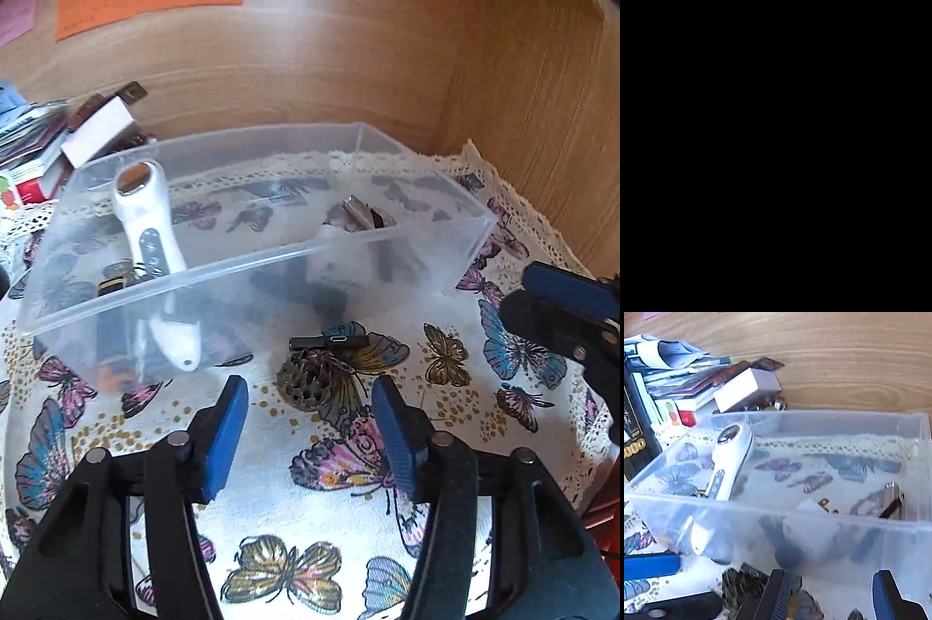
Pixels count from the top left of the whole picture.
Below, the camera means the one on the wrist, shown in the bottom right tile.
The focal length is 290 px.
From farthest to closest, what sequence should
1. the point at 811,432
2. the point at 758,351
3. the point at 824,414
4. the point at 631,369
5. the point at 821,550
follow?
the point at 758,351 > the point at 631,369 > the point at 811,432 > the point at 824,414 > the point at 821,550

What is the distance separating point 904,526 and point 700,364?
1.249ft

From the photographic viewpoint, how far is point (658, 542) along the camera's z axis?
0.887 ft

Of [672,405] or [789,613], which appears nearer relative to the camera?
[789,613]

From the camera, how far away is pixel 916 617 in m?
0.07

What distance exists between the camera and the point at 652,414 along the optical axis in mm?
404

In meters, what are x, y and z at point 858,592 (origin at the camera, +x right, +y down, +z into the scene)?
(0.056, 0.090, 0.185)

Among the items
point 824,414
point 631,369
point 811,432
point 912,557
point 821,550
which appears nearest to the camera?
point 912,557

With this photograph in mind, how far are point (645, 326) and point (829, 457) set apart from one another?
1.478 ft

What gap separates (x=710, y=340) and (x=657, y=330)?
0.13 meters

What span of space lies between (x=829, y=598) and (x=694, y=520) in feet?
0.38

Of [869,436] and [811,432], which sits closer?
[869,436]

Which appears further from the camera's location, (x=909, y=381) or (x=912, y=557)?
(x=909, y=381)

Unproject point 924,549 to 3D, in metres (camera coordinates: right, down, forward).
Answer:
(0.083, 0.047, 0.144)

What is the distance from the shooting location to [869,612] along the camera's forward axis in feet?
0.56

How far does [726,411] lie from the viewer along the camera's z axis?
0.41 m

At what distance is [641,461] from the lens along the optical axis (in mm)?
397

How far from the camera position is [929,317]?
0.29 m

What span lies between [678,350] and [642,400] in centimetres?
10.2

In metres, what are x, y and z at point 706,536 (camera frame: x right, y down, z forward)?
(-0.058, 0.054, 0.220)

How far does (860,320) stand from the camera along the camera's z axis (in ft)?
1.10

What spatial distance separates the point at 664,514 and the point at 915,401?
0.34 meters

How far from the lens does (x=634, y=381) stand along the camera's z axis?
372 mm
